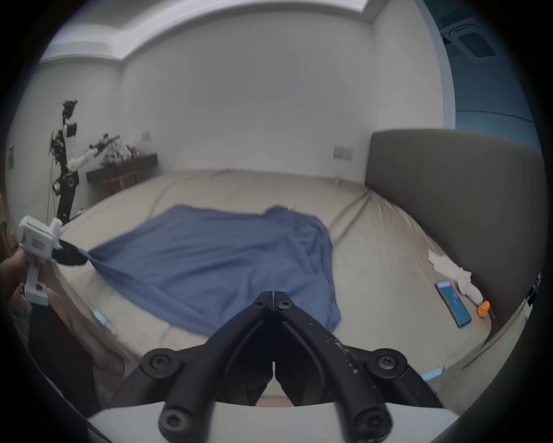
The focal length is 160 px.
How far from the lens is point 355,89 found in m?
1.015

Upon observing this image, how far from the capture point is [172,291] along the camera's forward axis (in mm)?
286

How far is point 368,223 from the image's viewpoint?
61.9 cm

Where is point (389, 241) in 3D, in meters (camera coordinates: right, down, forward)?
(0.406, 0.070, 0.498)

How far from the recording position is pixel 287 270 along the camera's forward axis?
37.7 cm

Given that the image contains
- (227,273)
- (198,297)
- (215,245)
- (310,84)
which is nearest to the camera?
(198,297)

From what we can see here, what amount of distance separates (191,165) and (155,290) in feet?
5.141

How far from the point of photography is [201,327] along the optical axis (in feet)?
0.755

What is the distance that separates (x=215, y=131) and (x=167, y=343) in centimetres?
161.3

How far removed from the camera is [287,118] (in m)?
1.231

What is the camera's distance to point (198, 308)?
0.262m

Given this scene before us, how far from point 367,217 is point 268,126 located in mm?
1124

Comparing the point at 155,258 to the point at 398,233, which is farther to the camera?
the point at 398,233

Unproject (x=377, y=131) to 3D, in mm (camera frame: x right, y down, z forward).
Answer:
(901, -811, 1136)

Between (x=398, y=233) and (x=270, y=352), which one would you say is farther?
(x=398, y=233)

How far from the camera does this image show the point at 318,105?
1.146 m

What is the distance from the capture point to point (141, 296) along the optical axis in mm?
255

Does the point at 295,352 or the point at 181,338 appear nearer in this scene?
the point at 295,352

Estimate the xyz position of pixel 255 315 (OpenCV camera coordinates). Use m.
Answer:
(-0.011, 0.050, 0.077)

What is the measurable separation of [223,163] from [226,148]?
0.143 metres

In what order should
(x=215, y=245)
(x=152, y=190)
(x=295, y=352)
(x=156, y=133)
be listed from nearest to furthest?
(x=295, y=352), (x=215, y=245), (x=152, y=190), (x=156, y=133)

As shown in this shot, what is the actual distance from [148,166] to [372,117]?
2.329 m

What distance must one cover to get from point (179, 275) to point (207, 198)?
1.721ft
